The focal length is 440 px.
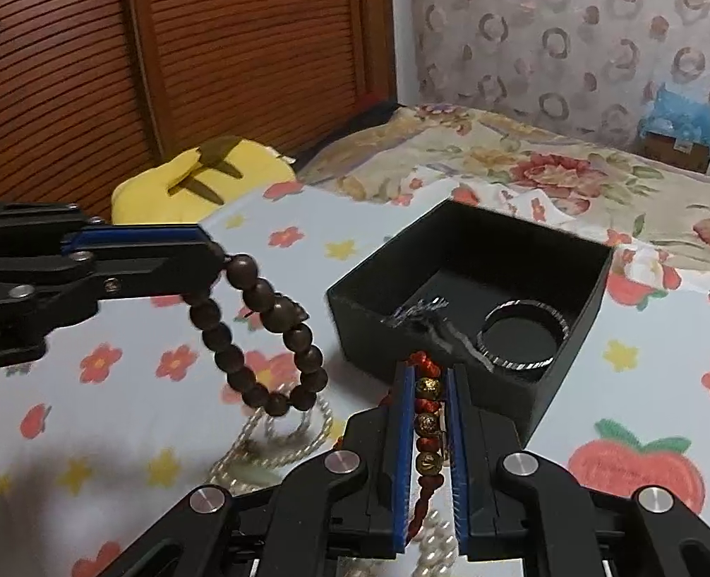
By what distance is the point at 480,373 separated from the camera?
18.7 cm

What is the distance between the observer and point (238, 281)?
6.28 inches

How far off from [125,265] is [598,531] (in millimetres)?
144

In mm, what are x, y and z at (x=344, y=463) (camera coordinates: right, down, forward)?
(-3, 34, 81)

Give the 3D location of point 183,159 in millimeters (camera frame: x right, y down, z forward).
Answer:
(-313, -223, 713)

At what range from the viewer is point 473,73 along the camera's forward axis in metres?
1.977

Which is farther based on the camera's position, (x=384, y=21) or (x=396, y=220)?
(x=384, y=21)

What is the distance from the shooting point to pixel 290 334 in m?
0.176

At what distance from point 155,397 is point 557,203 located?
0.941m

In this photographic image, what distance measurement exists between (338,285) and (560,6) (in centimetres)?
199.0

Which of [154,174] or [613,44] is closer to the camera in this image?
[154,174]

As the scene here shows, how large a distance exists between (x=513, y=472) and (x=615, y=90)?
2091 mm

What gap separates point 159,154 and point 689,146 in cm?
184.2

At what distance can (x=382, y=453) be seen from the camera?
0.087 metres

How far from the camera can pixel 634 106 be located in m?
1.543

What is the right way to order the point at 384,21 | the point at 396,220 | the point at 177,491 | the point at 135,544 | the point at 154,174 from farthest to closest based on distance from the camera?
the point at 384,21, the point at 154,174, the point at 396,220, the point at 177,491, the point at 135,544

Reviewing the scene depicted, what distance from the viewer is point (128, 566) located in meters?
0.054

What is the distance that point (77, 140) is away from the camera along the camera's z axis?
2.419 feet

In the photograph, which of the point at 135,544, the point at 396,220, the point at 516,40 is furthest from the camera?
the point at 516,40

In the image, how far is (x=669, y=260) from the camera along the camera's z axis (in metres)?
0.676

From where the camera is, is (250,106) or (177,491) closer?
(177,491)

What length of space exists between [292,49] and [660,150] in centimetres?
145.1

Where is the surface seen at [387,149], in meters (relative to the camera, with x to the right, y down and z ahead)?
(0.083, -0.379, 1.145)
